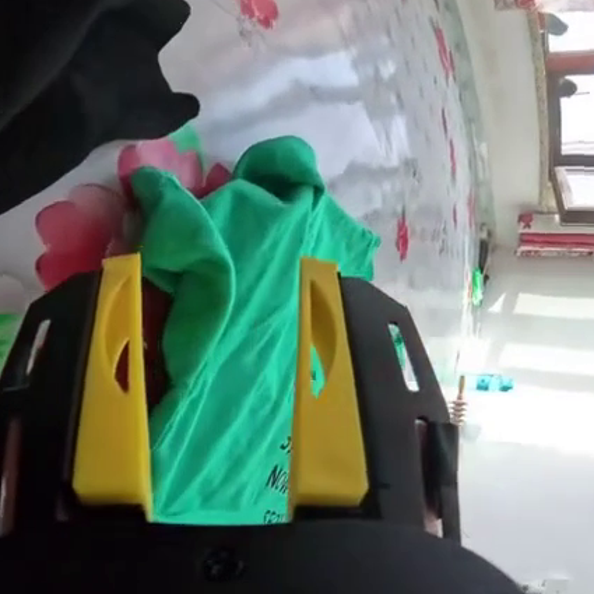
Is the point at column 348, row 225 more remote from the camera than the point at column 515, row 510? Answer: nope
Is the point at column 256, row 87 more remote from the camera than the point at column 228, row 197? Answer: yep
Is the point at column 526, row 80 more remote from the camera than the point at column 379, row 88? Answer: yep
